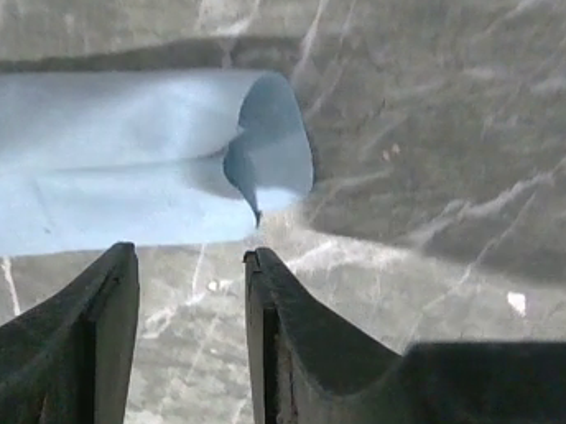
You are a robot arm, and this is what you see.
closest to lens, the pouch at (89, 163) or the spot at (5, 216): The pouch at (89, 163).
closest to lens, the spot at (209, 400) or the spot at (347, 221): The spot at (347, 221).
closest to lens, the spot at (33, 263) or the spot at (89, 398): The spot at (89, 398).
closest to lens, the spot at (9, 45) or the spot at (420, 211): The spot at (420, 211).
range the spot at (33, 263) to the pouch at (89, 163): 6.7 cm.
dist the spot at (420, 211) to the spot at (347, 221): 1.7 cm.
